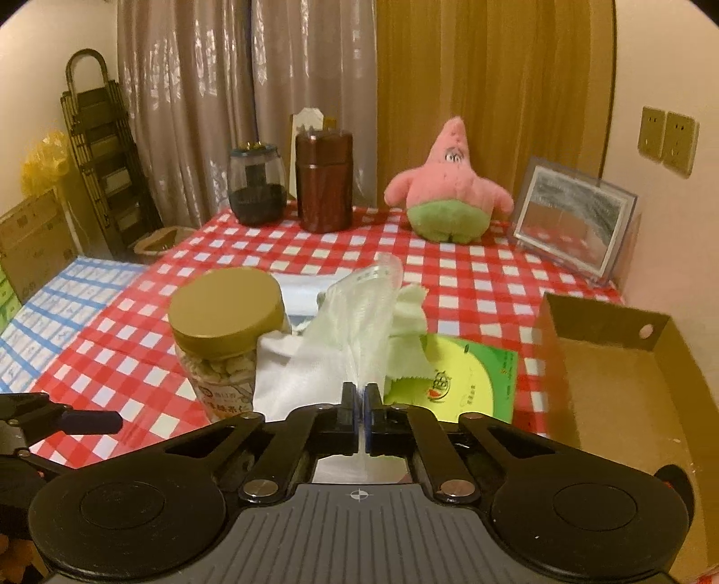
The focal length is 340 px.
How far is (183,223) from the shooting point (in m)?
1.95

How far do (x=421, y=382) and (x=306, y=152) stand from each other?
49.1cm

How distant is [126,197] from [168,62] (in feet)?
3.12

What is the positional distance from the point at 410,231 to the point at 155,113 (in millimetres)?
1904

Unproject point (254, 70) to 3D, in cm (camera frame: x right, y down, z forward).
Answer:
(-52.3, -120.0, 129.2)

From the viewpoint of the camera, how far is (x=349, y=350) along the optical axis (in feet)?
0.59

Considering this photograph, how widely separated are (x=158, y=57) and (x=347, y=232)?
1848 mm

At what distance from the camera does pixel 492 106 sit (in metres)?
0.54

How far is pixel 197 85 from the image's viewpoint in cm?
137.0

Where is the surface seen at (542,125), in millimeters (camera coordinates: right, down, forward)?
(372, -378, 530)

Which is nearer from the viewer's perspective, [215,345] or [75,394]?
[215,345]

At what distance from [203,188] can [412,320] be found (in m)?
1.96

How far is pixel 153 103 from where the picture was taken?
144.5 cm

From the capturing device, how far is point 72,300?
941 millimetres

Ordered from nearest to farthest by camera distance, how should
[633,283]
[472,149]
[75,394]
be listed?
[75,394] < [633,283] < [472,149]

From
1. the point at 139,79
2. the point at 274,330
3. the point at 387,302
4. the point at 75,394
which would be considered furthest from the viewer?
the point at 139,79

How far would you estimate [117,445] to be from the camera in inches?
10.21

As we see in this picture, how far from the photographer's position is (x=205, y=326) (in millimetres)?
214

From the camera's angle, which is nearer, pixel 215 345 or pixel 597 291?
pixel 215 345

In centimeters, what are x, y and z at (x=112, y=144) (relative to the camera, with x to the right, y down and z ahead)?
(-160.8, -108.9, 153.9)

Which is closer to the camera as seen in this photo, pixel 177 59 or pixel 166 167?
pixel 177 59

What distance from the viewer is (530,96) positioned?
50.2 centimetres

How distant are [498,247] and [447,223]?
0.375 ft
